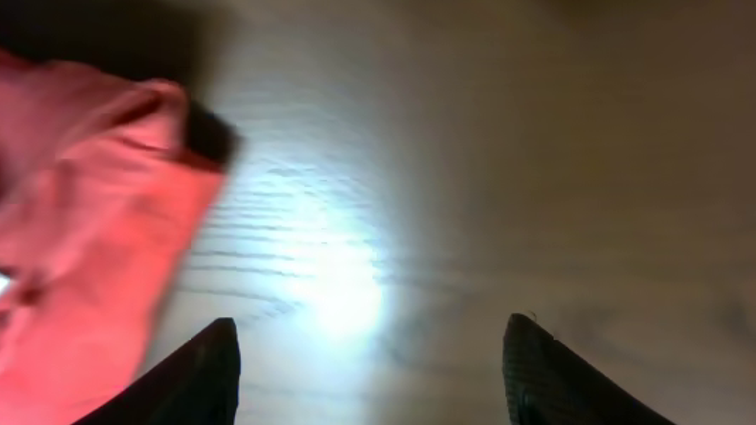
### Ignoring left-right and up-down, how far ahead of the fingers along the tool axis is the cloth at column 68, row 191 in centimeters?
7.3 centimetres.

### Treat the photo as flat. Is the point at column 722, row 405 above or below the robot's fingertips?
Below.

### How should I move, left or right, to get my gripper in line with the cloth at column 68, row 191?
Left.

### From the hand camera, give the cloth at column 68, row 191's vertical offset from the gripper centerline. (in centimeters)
Up: 0.2 centimetres.

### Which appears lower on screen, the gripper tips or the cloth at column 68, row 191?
The gripper tips.

